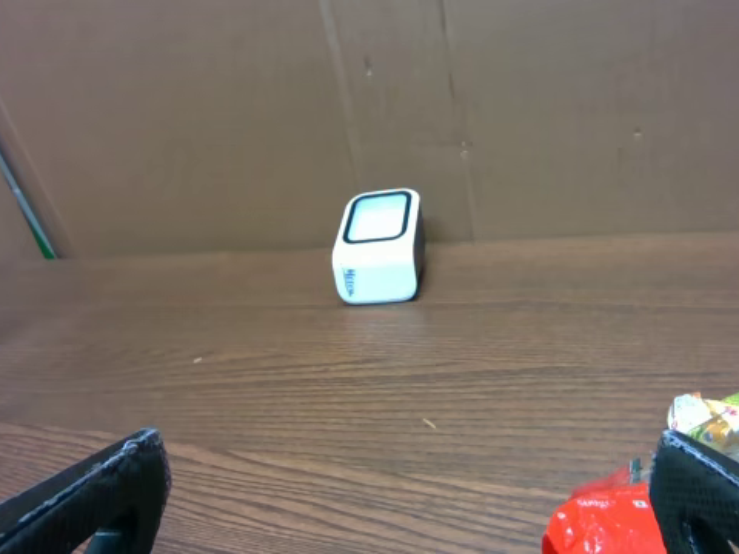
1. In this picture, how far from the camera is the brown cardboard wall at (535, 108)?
Depth: 54.0 centimeters.
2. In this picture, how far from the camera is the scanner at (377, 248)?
Depth: 52.0 centimeters.
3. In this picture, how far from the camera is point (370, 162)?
Depth: 65.0 centimeters.
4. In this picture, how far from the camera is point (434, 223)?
Depth: 65.2 centimeters.
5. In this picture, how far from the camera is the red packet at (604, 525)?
Depth: 19.9 centimeters.
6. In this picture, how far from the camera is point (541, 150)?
Depth: 55.7 centimeters.
